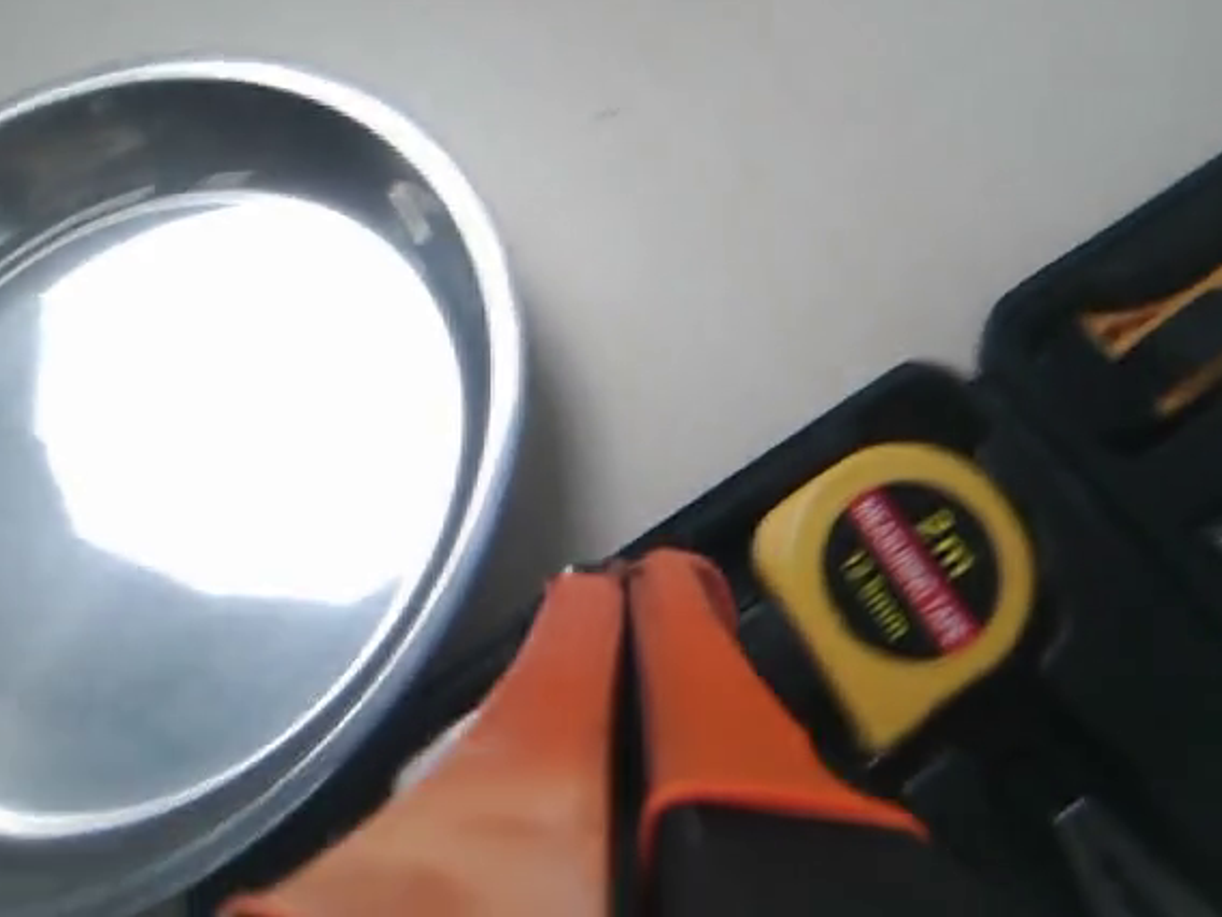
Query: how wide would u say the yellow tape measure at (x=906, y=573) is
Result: 5.8 cm
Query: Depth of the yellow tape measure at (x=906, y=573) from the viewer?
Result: 24.7 cm
